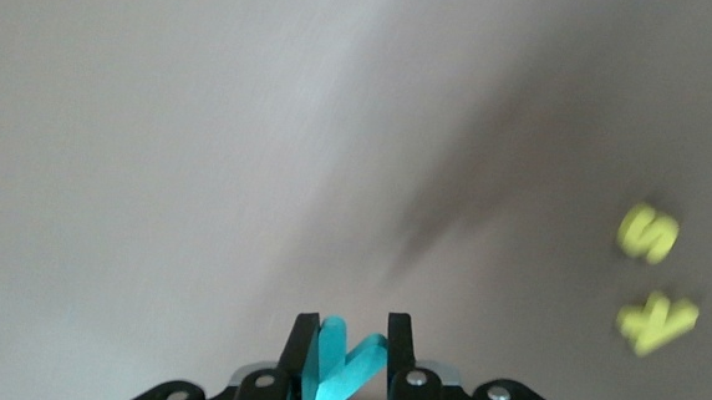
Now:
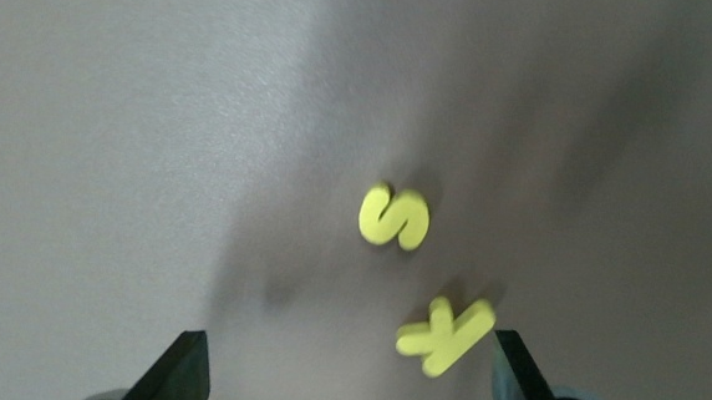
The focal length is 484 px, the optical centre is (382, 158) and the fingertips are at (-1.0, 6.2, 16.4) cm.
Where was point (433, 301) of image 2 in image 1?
[654, 292]
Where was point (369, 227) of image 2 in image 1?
[631, 241]
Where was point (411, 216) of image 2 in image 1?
[664, 237]
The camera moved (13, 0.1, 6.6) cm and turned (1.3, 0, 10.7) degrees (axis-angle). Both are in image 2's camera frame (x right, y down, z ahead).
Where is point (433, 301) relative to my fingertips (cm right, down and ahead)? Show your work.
Match in image 1: (654, 292)
Lens distortion: small
Corrected for the turn = (654, 292) rotated by (-1.3, 0, -10.7) degrees = (677, 251)
Parallax in x = 677 - 433 = 244 px
Pixels from centre = 677 - 382 = 295 px
Depth = (focal length * move right - pixels from centre * move ahead) / parallax = (484 * 13 - 295 * 6.6) / 244 = (6292 - 1947) / 244 = 4345 / 244 = 17.8 cm
Right of the camera = (x - centre x) * depth / focal length = (433 - 382) * 17.8 / 484 = 1.9 cm
Down from the camera = (y - centre y) * depth / focal length = (301 - 158) * 17.8 / 484 = 5.3 cm
Offset = (right, down, depth) - fingertips = (1.9, 5.3, 17.8) - (-1.0, 6.2, 16.4) = (2.9, -0.9, 1.4) cm
Would closing now pinch that exact spot? maybe
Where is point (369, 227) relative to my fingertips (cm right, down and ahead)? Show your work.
Match in image 1: (631, 241)
Lens distortion: small
Corrected for the turn = (631, 241) rotated by (-1.3, 0, -10.7) degrees = (644, 204)
Parallax in x = 644 - 369 = 275 px
Pixels from centre = 644 - 382 = 262 px
Depth = (focal length * move right - pixels from centre * move ahead) / parallax = (484 * 13 - 262 * 6.6) / 275 = (6292 - 1729.2) / 275 = 4562.8 / 275 = 16.6 cm
Right of the camera = (x - centre x) * depth / focal length = (369 - 382) * 16.6 / 484 = -0.4 cm
Down from the camera = (y - centre y) * depth / focal length = (227 - 158) * 16.6 / 484 = 2.4 cm
Offset = (right, down, depth) - fingertips = (-0.4, 2.4, 16.6) - (-1.0, 6.2, 16.4) = (0.6, -3.8, 0.2) cm
Would closing now pinch that exact spot? no
